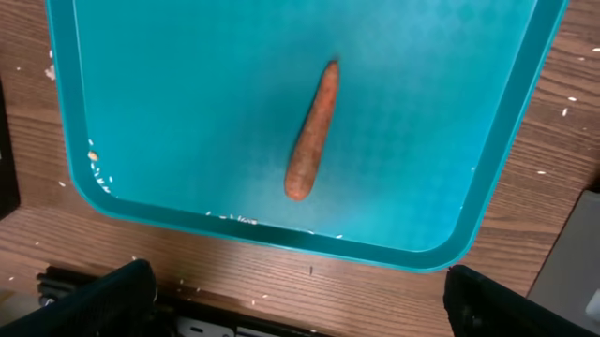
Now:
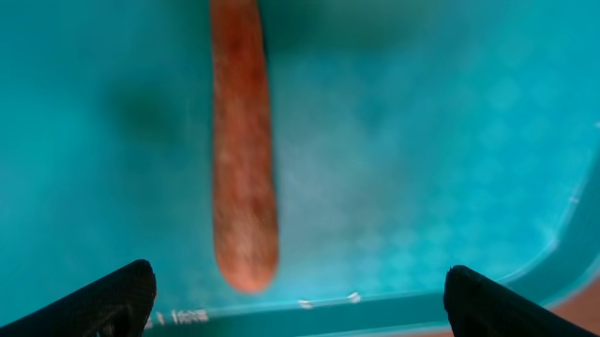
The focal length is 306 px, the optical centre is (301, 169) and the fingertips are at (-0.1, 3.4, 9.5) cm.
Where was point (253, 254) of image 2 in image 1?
[305, 176]
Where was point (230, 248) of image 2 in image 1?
[296, 170]
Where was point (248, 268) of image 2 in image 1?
[300, 182]
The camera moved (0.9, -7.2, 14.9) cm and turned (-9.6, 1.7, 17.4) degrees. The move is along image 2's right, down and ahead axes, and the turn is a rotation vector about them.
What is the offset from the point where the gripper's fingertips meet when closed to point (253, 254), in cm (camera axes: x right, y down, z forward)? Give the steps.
Same point in image 1: (305, 176)
Lens distortion: small
Without the rotation = (305, 176) rotated by (9.6, -1.7, -17.4) degrees = (290, 125)
Parallax in y = 125 − 254 = -129 px
Pixels from centre = 125 − 169 = -44 px
Depth = (focal length × move down − pixels from centre × move ahead) ÷ parallax = (306 × (-7.2) − (-44) × 14.9) ÷ (-129) = (-2203.2 − (-655.6)) ÷ (-129) = -1547.6 ÷ (-129) = 12.0 cm
Right of the camera = (x − centre x) × depth ÷ focal length = (253 − 301) × 12.0 ÷ 306 = -1.9 cm
Down from the camera = (y − centre y) × depth ÷ focal length = (254 − 169) × 12.0 ÷ 306 = 3.3 cm
From the fingertips = (right, down, depth) − fingertips = (-1.9, 3.3, 12.0) − (-0.1, 3.4, 9.5) = (-1.8, -0.1, 2.5) cm
Between the fingers? no
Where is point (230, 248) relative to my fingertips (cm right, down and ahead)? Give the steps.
Same point in image 1: (296, 170)
Lens distortion: small
Without the rotation = (296, 170) rotated by (9.6, -1.7, -17.4) degrees = (280, 122)
Parallax in y = 122 − 248 = -126 px
Pixels from centre = 122 − 169 = -47 px
Depth = (focal length × move down − pixels from centre × move ahead) ÷ parallax = (306 × (-7.2) − (-47) × 14.9) ÷ (-126) = (-2203.2 − (-700.3)) ÷ (-126) = -1502.9 ÷ (-126) = 11.9 cm
Right of the camera = (x − centre x) × depth ÷ focal length = (230 − 301) × 11.9 ÷ 306 = -2.8 cm
Down from the camera = (y − centre y) × depth ÷ focal length = (248 − 169) × 11.9 ÷ 306 = 3.1 cm
From the fingertips = (right, down, depth) − fingertips = (-2.8, 3.1, 11.9) − (-0.1, 3.4, 9.5) = (-2.7, -0.3, 2.4) cm
Between the fingers? no
